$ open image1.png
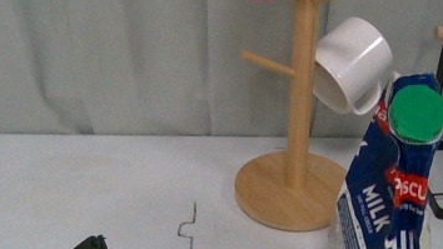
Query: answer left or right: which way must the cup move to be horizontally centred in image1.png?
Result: Left.
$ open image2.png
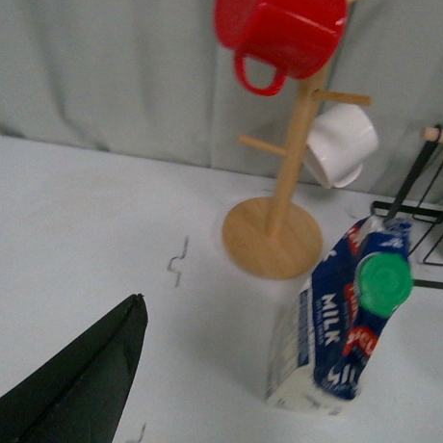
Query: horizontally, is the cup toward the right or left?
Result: Right.
